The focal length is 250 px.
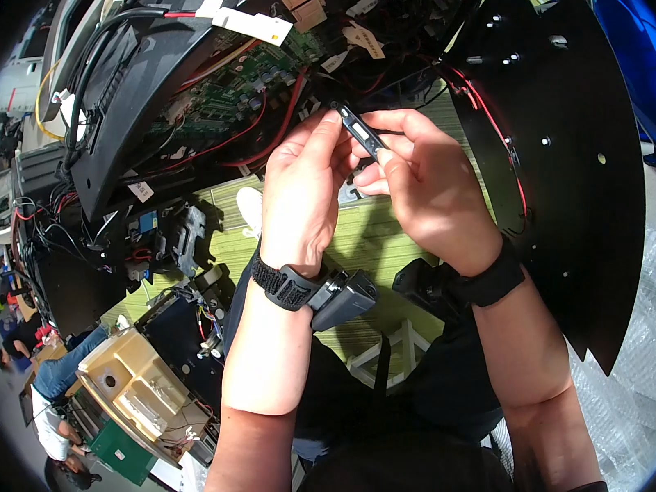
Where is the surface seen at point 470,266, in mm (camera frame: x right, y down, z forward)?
(90, 13, 142)

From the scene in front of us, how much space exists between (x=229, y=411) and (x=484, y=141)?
1.487 ft

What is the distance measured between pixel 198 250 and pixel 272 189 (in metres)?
0.778

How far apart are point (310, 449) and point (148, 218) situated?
26.85 inches

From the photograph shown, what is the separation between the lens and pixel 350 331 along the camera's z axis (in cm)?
81.7

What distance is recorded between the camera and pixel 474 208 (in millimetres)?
134

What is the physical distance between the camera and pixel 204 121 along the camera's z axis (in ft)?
0.589

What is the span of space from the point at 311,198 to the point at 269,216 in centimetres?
3.3

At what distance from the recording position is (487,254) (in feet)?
0.448

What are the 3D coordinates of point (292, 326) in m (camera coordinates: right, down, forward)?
(-0.030, 0.067, 0.203)

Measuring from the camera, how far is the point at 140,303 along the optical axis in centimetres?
108.6

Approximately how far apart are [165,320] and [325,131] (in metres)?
0.711

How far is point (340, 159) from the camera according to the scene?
236 mm

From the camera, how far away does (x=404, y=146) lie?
0.187m

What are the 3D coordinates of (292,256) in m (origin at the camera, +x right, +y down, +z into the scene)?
(-0.025, 0.007, 0.181)

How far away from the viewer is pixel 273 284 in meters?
0.182

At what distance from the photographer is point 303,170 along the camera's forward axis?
0.171 metres
